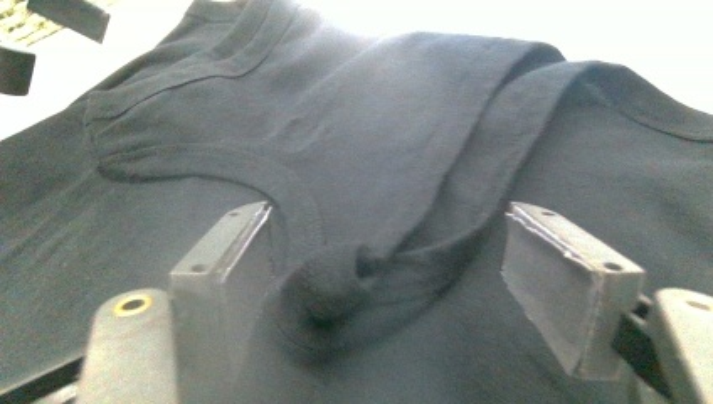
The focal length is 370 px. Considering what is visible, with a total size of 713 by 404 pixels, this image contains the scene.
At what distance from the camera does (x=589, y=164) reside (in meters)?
0.168

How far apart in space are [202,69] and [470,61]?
0.181 metres

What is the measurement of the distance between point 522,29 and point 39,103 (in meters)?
0.345

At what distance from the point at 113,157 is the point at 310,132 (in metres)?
0.113

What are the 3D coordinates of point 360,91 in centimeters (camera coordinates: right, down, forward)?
(0.3, -6.4, 21.2)

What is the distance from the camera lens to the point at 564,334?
7.5cm

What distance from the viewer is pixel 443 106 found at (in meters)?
0.186

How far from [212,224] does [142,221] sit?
0.127 feet

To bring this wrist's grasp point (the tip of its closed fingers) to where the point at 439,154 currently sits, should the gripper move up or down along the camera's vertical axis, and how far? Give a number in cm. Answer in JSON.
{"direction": "up", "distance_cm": 2.8}

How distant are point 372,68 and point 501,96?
0.079 meters

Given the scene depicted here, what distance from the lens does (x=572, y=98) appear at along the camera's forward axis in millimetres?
186

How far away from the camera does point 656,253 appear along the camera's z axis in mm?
137

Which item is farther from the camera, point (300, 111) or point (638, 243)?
point (300, 111)

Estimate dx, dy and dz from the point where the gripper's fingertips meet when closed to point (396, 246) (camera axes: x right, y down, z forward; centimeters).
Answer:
(0.7, 1.1, 2.8)

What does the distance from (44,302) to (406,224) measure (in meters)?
0.156

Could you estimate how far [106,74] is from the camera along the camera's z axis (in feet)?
0.903

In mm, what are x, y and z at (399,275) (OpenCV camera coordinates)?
(16, 27, 134)

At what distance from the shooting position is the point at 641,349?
62 mm

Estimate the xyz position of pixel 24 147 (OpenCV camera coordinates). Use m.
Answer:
(-0.199, -0.032, 0.218)

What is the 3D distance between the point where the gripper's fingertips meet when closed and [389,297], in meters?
0.034

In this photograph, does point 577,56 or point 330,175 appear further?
point 577,56

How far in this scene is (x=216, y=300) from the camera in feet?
0.213

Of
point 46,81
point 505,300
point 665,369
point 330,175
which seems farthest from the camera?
point 46,81

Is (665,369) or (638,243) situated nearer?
(665,369)

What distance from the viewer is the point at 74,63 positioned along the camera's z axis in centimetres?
29.2

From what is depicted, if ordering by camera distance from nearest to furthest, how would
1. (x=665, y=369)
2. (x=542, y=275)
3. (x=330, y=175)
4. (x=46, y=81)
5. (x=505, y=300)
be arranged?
(x=665, y=369) < (x=542, y=275) < (x=505, y=300) < (x=330, y=175) < (x=46, y=81)

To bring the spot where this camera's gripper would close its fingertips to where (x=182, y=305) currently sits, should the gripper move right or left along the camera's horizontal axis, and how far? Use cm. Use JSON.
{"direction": "left", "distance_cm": 4.0}
